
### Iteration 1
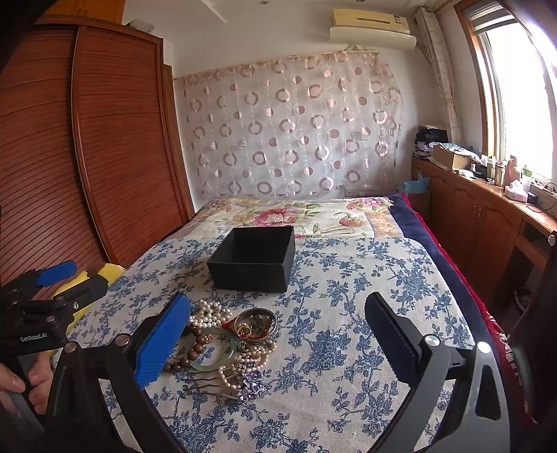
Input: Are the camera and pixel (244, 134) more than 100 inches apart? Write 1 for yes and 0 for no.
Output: 0

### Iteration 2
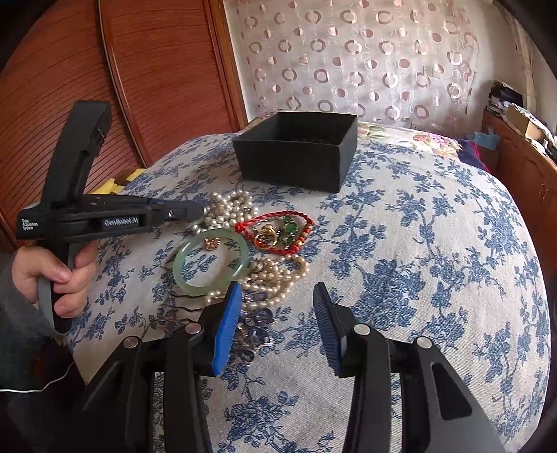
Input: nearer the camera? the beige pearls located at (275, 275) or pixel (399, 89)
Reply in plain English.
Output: Weighing the beige pearls located at (275, 275) against pixel (399, 89) for camera distance, the nearer is the beige pearls located at (275, 275).

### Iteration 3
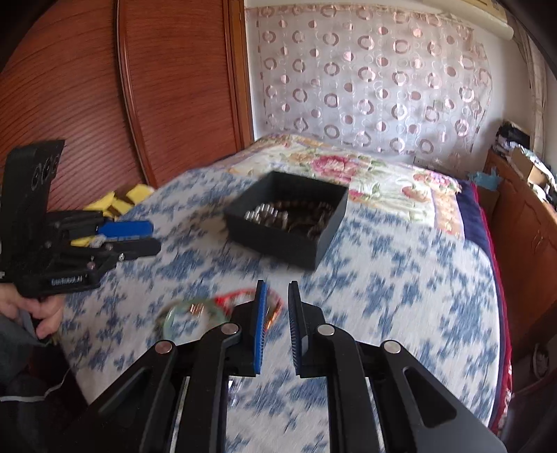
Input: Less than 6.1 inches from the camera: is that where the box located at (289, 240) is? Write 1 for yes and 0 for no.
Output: 0
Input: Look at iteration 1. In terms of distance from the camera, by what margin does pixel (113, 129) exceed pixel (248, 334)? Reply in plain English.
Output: The difference in camera distance, pixel (113, 129) minus pixel (248, 334), is 19.3 inches.
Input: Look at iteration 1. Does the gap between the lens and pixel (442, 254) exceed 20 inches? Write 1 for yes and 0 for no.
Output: 1
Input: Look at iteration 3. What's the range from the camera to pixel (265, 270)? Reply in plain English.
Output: Seen from the camera, pixel (265, 270) lies at a depth of 10.2 inches.
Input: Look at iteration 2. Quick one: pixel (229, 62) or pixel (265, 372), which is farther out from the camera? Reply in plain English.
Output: Of the pair pixel (265, 372) and pixel (229, 62), the one farther out is pixel (229, 62).
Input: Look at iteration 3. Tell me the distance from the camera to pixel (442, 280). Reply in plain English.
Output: From the lens, pixel (442, 280) is about 8.7 inches away.
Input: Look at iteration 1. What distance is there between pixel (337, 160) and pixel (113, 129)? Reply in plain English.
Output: The vector from pixel (337, 160) to pixel (113, 129) has a length of 76.5 inches.
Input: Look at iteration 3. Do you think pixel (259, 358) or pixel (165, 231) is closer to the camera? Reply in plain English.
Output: Comparing pixel (259, 358) and pixel (165, 231), the smaller distance from the camera belongs to pixel (259, 358).
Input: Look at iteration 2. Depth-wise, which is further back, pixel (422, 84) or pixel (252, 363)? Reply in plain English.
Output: Out of pixel (422, 84) and pixel (252, 363), the one further from the camera is pixel (422, 84).
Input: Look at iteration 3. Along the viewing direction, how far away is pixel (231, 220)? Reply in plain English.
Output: Pixel (231, 220) appears at a camera distance of 10.4 inches.
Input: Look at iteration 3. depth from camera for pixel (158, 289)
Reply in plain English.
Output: The distance between the camera and pixel (158, 289) comes out to 9.4 inches.
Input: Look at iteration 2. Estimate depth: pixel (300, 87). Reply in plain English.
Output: In camera coordinates, pixel (300, 87) has a depth of 68.8 inches.
